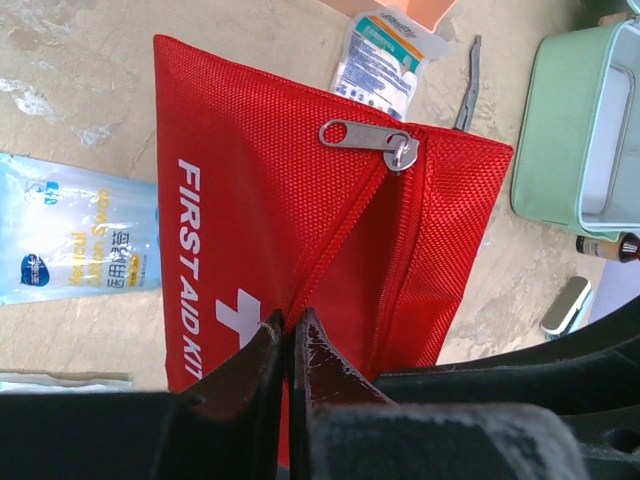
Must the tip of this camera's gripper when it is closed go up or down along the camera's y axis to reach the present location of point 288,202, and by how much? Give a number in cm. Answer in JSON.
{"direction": "up", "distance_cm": 3.7}

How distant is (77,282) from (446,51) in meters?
0.356

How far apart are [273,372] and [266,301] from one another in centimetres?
5.5

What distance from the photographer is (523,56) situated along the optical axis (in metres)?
0.495

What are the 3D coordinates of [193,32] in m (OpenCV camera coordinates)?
(-0.088, -0.144, 0.297)

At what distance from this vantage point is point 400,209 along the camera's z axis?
0.371ft

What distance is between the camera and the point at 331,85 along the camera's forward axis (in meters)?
0.359

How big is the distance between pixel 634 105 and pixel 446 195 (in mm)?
691

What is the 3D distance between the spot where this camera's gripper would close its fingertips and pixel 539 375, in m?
0.094

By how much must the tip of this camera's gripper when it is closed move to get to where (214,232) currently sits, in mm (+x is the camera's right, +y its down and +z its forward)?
(-31, -29, 13)

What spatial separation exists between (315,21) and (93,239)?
23.6 centimetres

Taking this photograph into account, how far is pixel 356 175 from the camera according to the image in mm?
114

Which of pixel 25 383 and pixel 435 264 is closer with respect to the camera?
pixel 435 264

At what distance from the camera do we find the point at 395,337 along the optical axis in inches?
5.46

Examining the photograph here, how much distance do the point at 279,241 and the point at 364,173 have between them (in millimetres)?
33

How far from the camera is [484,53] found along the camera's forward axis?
1.503 feet

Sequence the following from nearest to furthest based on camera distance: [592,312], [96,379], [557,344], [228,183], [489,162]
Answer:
[489,162] → [228,183] → [557,344] → [96,379] → [592,312]

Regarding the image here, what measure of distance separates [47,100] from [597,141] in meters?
0.664

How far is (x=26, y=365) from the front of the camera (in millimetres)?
282

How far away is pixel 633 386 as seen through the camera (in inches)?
6.20

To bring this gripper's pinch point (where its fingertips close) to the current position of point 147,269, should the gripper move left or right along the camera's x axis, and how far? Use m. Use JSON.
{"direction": "left", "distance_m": 0.109}

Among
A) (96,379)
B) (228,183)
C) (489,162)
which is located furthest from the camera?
(96,379)

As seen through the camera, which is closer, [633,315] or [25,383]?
[633,315]

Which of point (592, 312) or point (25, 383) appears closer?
point (25, 383)

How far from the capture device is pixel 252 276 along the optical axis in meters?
0.151

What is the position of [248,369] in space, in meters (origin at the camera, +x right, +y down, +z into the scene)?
(-0.015, 0.028, 0.091)

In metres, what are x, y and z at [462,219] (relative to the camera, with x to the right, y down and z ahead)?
(0.039, -0.006, 0.116)
